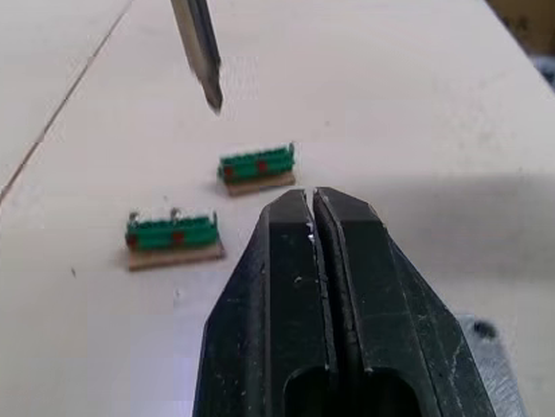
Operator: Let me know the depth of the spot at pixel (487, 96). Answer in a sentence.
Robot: The spot at pixel (487, 96) sits about 43.0 cm away.
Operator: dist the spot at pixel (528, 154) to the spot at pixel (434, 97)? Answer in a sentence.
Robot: My estimate is 8.8 cm.
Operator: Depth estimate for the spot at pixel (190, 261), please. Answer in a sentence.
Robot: That's 27.8 cm.
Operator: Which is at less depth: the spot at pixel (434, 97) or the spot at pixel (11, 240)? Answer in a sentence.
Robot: It looks like the spot at pixel (11, 240) is nearer.
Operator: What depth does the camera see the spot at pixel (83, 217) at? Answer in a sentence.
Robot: I'd estimate 30.2 cm.
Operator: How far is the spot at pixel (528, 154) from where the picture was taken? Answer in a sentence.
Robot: It's about 37.1 cm away.
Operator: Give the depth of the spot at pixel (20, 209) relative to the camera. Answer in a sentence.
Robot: I'd say 30.5 cm.
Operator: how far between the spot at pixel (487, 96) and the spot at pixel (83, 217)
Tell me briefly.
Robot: About 32.5 cm, straight-line.
